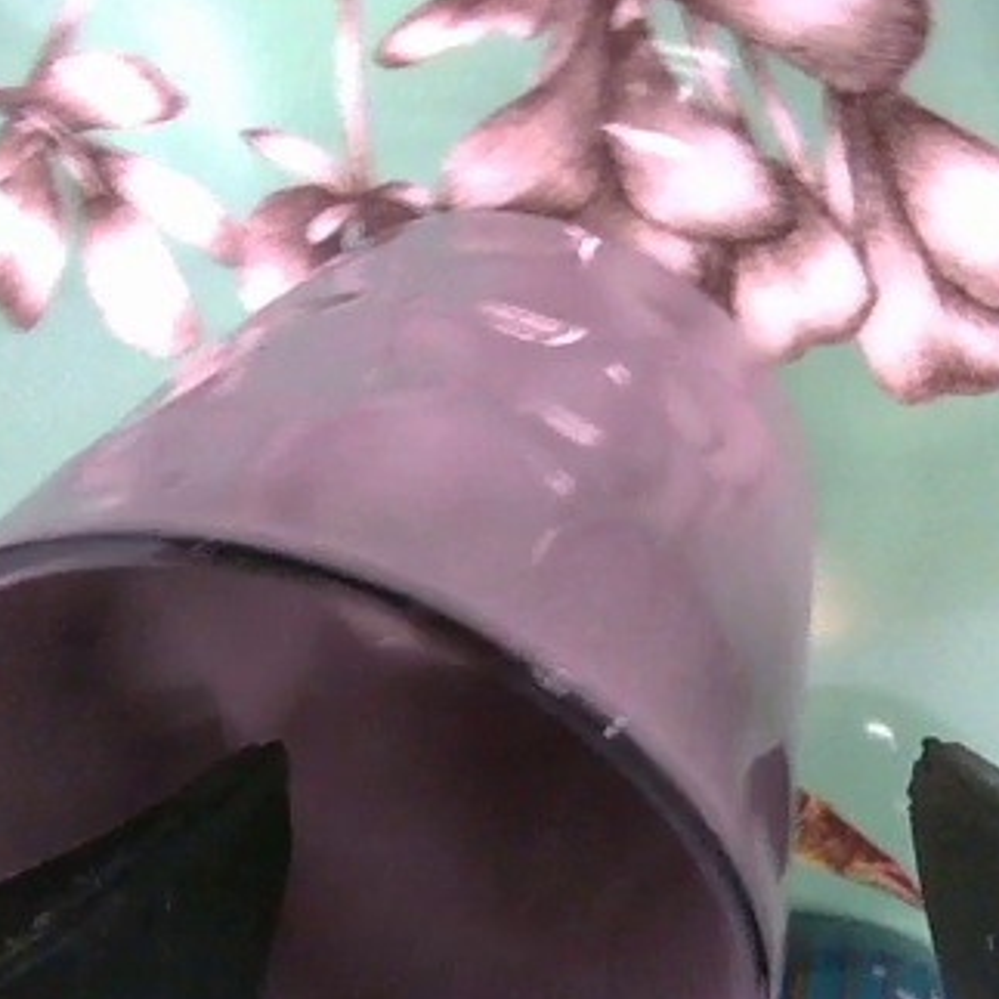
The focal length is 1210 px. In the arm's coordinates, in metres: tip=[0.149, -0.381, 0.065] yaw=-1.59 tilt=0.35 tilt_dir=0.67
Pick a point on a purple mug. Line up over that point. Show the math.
Purple mug: pixel (459, 536)
Going straight down, the gripper lands at: (673, 564)
Error right in the image ≈ -0.004 m
Error up in the image ≈ 0.050 m
Image right, in the arm's axes = (cos(yaw), sin(yaw)) = (cos(-1.59), sin(-1.59)) = (-0.019, -1.000)
Image up, in the arm's axes = (-sin(yaw), cos(yaw)) = (1.000, -0.019)
Move = error right × image right + error up × image up = -0.004 × (-0.019, -1.000) + 0.050 × (1.000, -0.019) = (0.050, 0.003) m
New position = tip + move = (0.149, -0.381) + (0.050, 0.003) = (0.199, -0.378) m
Distance to move = √(0.050² + 0.003²) = 0.050 m
Lined up before moving (within 0.02 m)? 0.050 ≥ 0.02, so no
